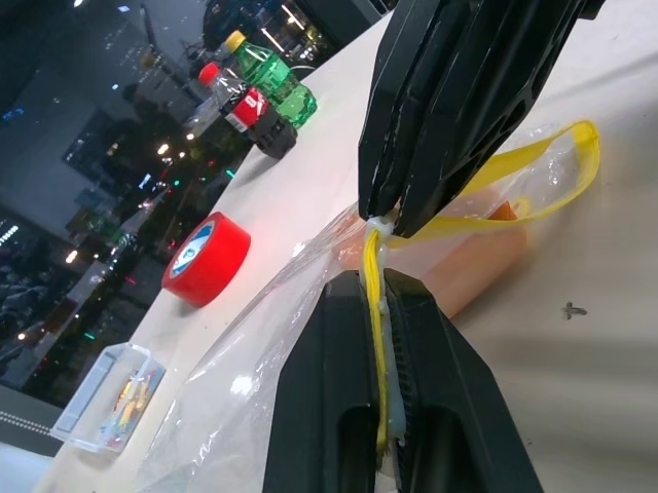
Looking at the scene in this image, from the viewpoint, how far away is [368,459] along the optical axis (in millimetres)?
61

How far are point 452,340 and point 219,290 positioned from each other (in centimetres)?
39.4

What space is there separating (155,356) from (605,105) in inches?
18.48

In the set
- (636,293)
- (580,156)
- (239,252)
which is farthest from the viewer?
(239,252)

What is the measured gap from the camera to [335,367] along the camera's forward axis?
0.207ft

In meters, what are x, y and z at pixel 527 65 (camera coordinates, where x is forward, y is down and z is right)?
(0.075, -0.036, 0.037)

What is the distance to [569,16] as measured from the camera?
3.09 inches

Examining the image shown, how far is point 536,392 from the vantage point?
131 mm

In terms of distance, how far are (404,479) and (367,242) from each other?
1.85 inches

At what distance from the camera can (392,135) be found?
0.086m

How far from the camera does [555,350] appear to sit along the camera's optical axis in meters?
0.134

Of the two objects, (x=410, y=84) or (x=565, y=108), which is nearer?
(x=410, y=84)

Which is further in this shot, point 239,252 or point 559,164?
point 239,252

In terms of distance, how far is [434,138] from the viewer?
80 mm

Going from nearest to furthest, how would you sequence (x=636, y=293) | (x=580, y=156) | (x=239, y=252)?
(x=636, y=293), (x=580, y=156), (x=239, y=252)

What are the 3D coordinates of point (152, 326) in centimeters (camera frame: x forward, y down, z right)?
(55.1, 9.7, -24.2)

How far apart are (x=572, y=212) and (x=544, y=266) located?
26 millimetres

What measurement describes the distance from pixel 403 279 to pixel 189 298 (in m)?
0.407

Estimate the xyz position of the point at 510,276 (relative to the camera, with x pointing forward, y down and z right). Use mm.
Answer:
(163, 9, 72)

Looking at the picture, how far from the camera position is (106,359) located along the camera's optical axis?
1.515 feet

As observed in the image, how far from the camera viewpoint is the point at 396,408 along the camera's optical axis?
64mm
